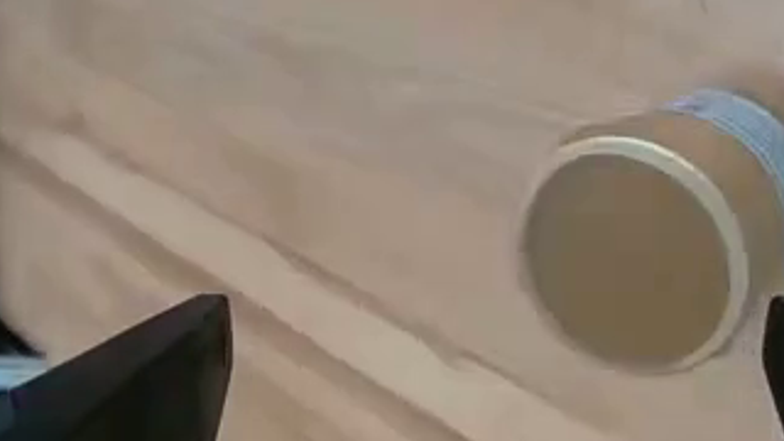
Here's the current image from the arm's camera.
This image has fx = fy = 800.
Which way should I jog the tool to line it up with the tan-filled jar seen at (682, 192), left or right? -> Right.
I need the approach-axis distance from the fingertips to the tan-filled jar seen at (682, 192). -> 6.0 centimetres.
